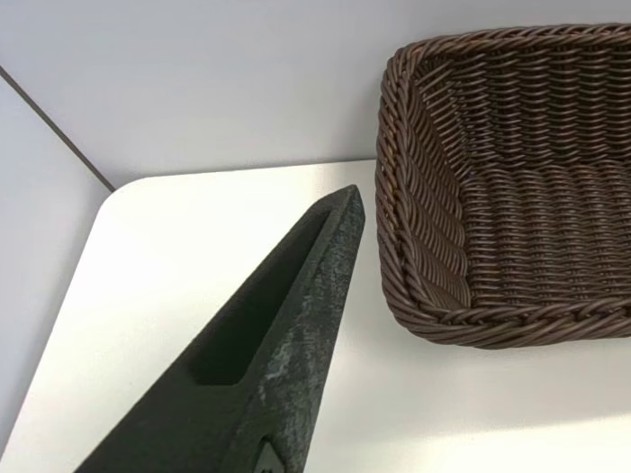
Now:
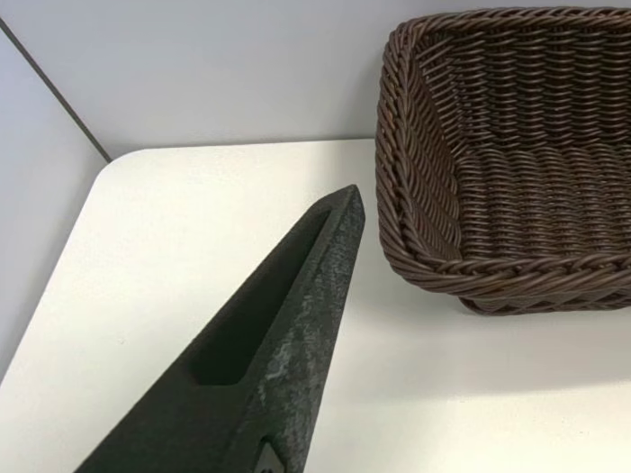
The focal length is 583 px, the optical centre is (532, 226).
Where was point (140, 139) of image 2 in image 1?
[142, 168]
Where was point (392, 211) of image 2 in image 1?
[393, 256]
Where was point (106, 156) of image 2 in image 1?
[109, 186]
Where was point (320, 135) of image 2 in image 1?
[322, 158]
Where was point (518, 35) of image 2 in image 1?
[521, 56]
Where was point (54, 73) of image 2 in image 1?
[51, 108]
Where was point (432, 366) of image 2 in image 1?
[441, 400]
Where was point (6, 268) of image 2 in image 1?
[13, 311]
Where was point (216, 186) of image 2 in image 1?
[219, 214]
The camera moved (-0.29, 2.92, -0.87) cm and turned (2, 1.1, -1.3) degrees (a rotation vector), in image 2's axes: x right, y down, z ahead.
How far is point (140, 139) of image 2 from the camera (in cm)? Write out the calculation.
Match in image 1: (142, 168)
Lens distortion: small
Without the rotation = (142, 168) rotated by (-2, -1.1, 1.3) degrees = (128, 179)
Disparity in y = 179 - 139 = 40 px
Pixels from centre = 179 - 226 = -47 px
Depth = (focal length · move down - pixels from centre · move ahead) / disparity = (583 · 2.92 - (-47) · (-0.87)) / 40 = (1702.36 - 40.89) / 40 = 1661.47 / 40 = 41.5 cm
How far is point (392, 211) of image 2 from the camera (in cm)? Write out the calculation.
Match in image 1: (393, 256)
Lens distortion: small
Without the rotation = (393, 256) rotated by (-2, -1.1, 1.3) degrees = (380, 273)
Disparity in y = 273 - 211 = 62 px
Pixels from centre = 273 - 226 = 47 px
Depth = (focal length · move down - pixels from centre · move ahead) / disparity = (583 · 2.92 - 47 · (-0.87)) / 62 = (1702.36 - (-40.89)) / 62 = 1743.25 / 62 = 28.1 cm
